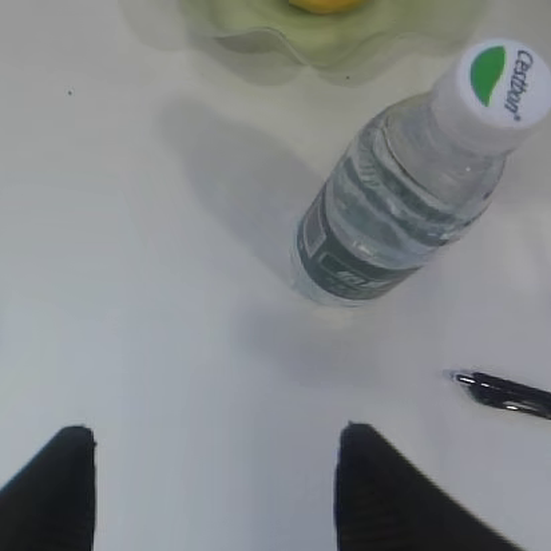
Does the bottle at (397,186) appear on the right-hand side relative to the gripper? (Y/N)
Y
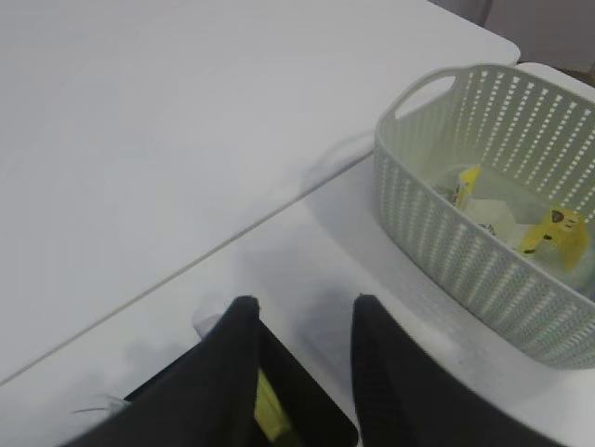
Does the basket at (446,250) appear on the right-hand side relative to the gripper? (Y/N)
Y
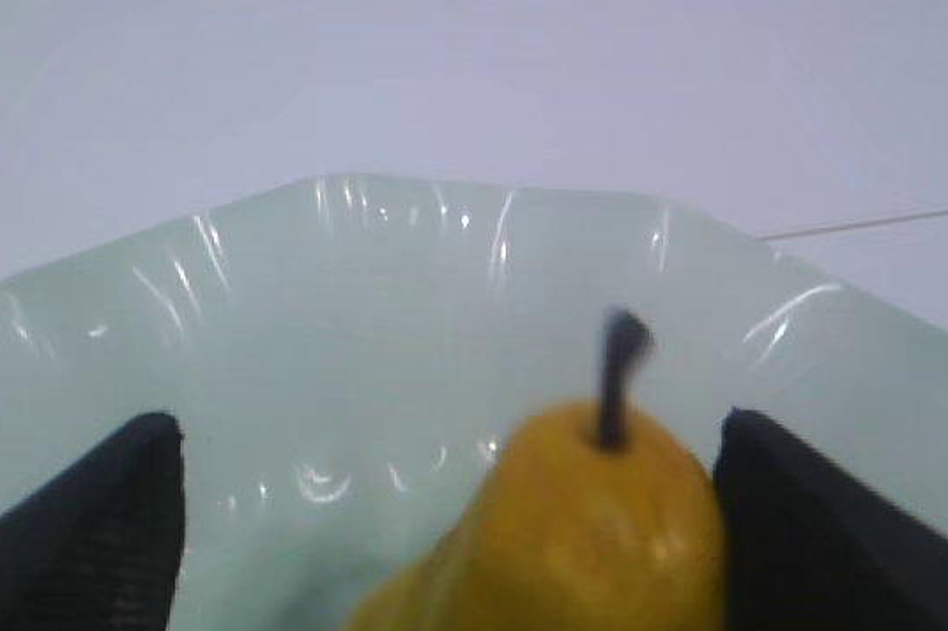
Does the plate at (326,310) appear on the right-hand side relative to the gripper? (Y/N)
N
